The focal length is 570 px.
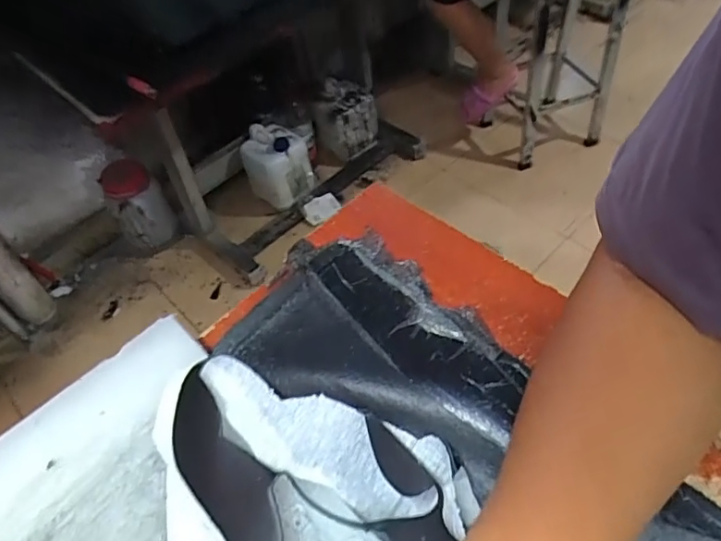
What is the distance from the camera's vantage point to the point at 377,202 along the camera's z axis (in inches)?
19.34

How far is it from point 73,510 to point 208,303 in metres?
1.418

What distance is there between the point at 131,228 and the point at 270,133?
19.56 inches

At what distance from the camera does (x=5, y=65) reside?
48.96 inches

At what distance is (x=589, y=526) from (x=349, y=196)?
176.0 centimetres

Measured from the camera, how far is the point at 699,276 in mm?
281

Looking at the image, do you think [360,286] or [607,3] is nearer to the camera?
[360,286]

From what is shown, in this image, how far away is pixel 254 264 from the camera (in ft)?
5.655

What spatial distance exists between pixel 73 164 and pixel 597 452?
164.0 centimetres

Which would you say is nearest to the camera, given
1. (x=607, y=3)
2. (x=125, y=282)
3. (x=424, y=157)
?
(x=125, y=282)

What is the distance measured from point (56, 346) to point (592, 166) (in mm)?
1711

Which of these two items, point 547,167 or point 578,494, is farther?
point 547,167

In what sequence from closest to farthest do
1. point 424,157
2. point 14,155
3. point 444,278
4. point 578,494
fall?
point 578,494, point 444,278, point 14,155, point 424,157

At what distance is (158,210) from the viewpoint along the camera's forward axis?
169.1 centimetres

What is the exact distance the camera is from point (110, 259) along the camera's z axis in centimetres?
180.3

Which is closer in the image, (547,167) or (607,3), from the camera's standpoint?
(547,167)

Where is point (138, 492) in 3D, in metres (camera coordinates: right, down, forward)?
(-0.131, 0.130, 0.333)

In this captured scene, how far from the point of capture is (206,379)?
363mm

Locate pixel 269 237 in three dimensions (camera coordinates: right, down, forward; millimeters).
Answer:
(-285, -104, 1775)

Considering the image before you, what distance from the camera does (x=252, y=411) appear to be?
35.2 cm

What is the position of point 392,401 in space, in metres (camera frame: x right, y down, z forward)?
(0.021, 0.089, 0.382)

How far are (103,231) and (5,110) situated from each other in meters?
0.430

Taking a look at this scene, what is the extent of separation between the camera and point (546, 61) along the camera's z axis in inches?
66.13
